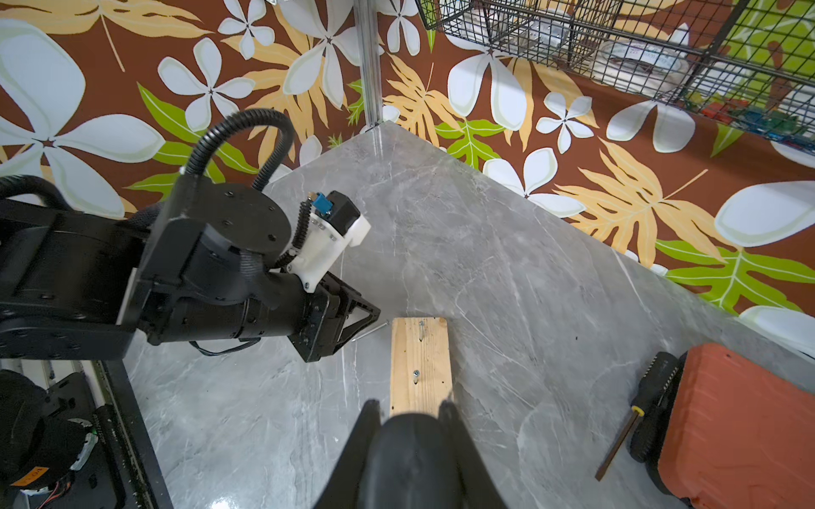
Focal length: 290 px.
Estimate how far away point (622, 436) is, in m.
0.353
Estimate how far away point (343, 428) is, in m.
0.367
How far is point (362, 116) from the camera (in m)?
0.811
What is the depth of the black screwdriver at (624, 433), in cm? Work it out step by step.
Actual size ≈ 18.7 cm
Edges: (597, 479), (671, 354)
Apparent size = sqrt((671 - 597)^2 + (479 - 354)^2) = 145 px
Distance = focal length * actual size / apparent size = 290 * 18.7 / 145 = 37.4 cm
